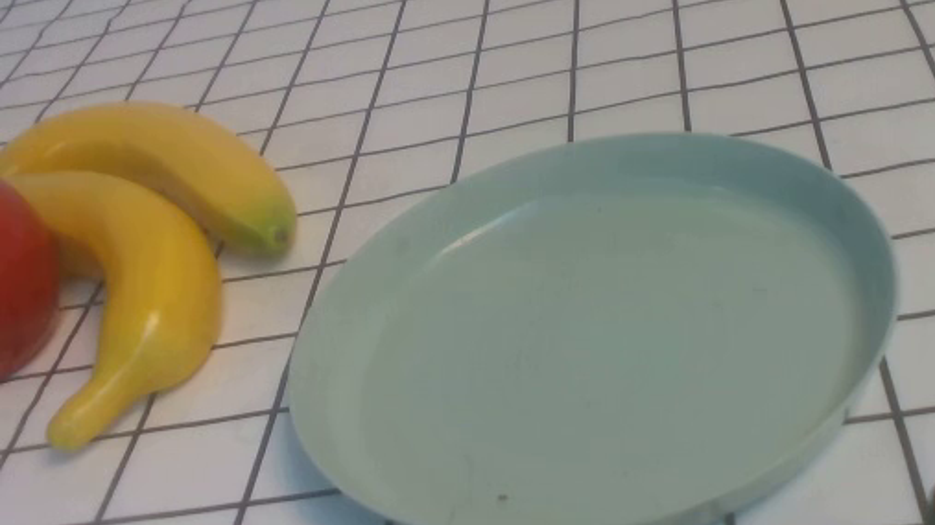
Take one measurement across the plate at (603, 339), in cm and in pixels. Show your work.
Actual span ≈ 17.9 cm
Edges: (292, 408), (894, 288)
Apparent span = sqrt((894 - 292)^2 + (408 - 288)^2) = 614 px
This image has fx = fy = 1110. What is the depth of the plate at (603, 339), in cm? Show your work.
Depth = focal length * actual span / apparent span = 1110 * 17.9 / 614 = 32.4 cm
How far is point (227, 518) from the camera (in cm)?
32.3
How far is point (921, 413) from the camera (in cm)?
29.8
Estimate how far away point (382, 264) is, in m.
0.381
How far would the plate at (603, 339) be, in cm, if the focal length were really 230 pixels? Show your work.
Depth = focal length * actual span / apparent span = 230 * 17.9 / 614 = 6.7 cm
